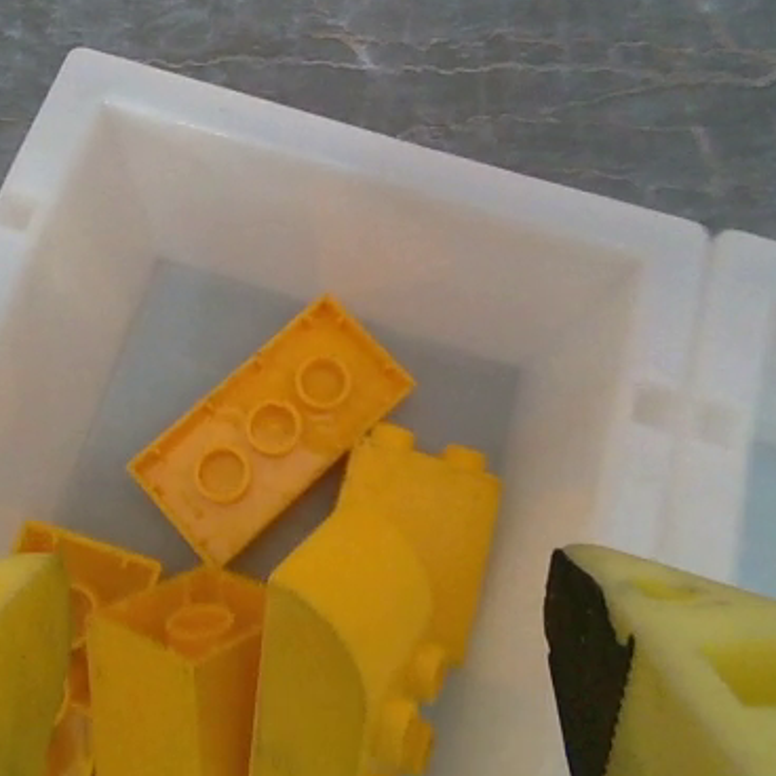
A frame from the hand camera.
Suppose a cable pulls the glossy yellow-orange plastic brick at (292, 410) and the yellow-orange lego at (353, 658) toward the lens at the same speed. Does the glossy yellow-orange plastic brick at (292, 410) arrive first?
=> no
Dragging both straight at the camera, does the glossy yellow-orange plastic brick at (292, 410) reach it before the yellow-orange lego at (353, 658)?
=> no
